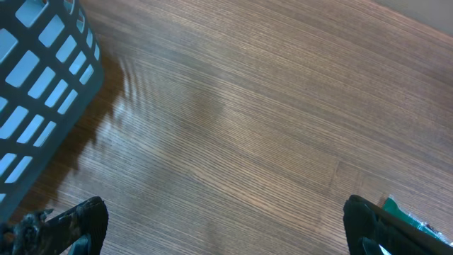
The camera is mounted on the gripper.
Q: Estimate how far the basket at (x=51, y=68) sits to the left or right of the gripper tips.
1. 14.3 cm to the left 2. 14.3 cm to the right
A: 1
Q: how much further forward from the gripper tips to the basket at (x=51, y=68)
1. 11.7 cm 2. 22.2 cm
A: 1
